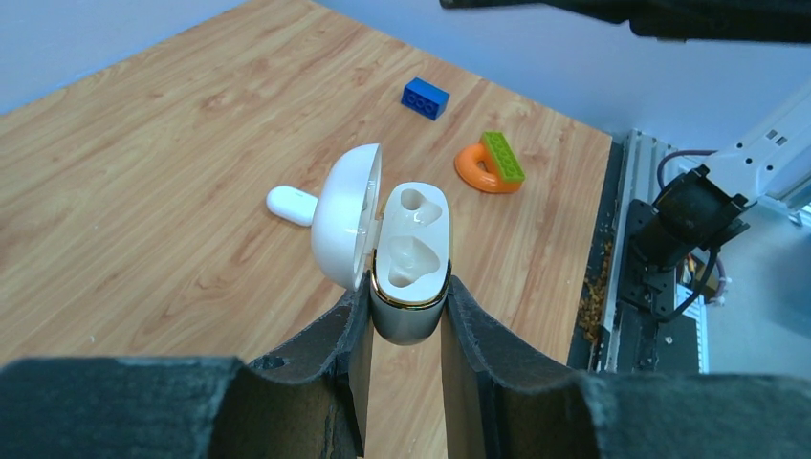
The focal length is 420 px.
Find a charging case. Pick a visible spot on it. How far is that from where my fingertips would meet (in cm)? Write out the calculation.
Where the fingertips would meet: pixel (409, 281), depth ~ 14.9 cm
Charging case: pixel (404, 239), depth ~ 12.3 cm
Ahead = object depth - fingertip depth = 12.3 - 14.9 = -2.6 cm
Right of the fingertips ~ -0.1 cm
Down from the fingertips ~ -1.6 cm
Distance = sqrt(ahead**2 + right**2 + down**2) = sqrt((-2.6)**2 + (-0.1)**2 + (-1.6)**2) = 3.1 cm
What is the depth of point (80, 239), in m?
0.410
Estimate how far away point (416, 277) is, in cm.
11.7
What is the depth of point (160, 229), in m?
0.436
